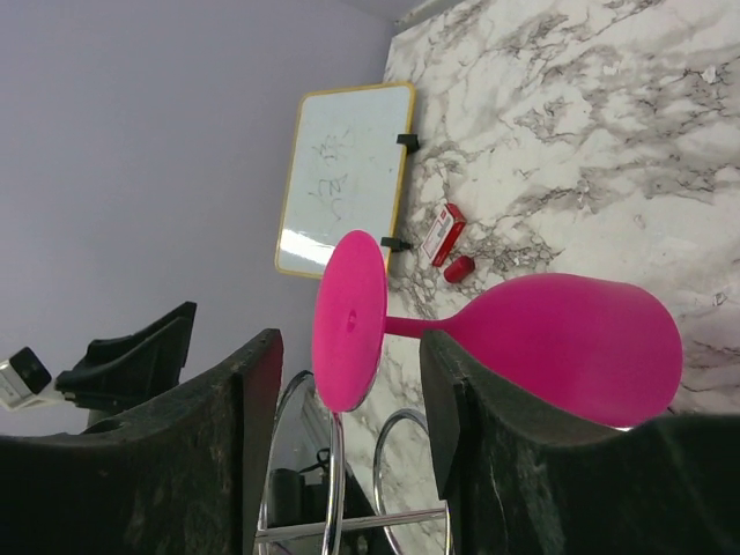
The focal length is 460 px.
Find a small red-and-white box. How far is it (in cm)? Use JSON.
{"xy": [448, 226], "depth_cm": 53.2}
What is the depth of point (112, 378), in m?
0.412
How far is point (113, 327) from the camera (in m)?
0.788
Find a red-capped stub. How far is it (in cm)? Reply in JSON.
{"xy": [460, 268], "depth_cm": 49.8}
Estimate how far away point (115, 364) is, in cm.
41.3
